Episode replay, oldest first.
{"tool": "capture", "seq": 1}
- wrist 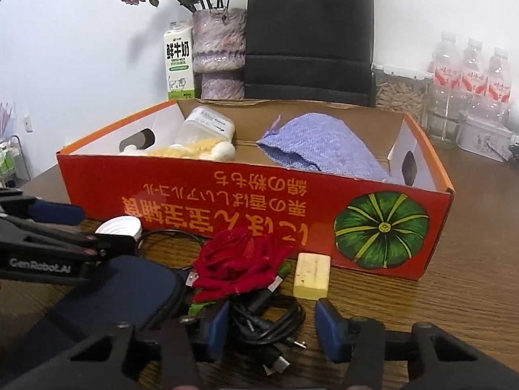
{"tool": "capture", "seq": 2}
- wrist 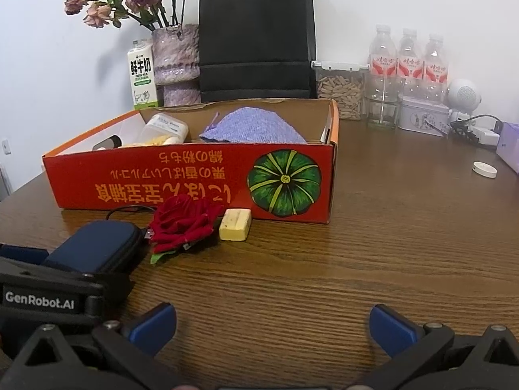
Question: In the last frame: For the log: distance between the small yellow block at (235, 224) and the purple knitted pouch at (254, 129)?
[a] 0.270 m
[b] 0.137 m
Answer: [b] 0.137 m

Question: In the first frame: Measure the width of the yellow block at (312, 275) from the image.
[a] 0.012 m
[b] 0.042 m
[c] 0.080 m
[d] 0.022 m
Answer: [d] 0.022 m

